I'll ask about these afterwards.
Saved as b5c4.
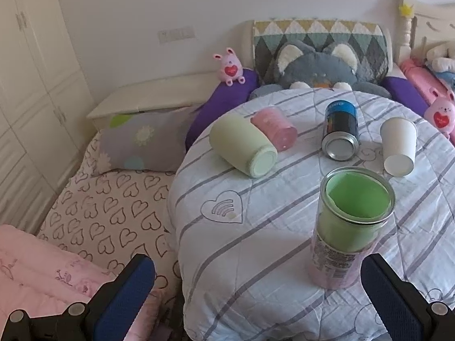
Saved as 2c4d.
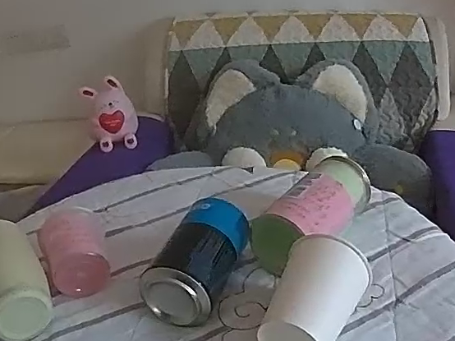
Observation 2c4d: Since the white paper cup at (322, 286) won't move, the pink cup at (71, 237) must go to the right in the image to meet it.
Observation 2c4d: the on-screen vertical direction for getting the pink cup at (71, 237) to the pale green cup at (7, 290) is down
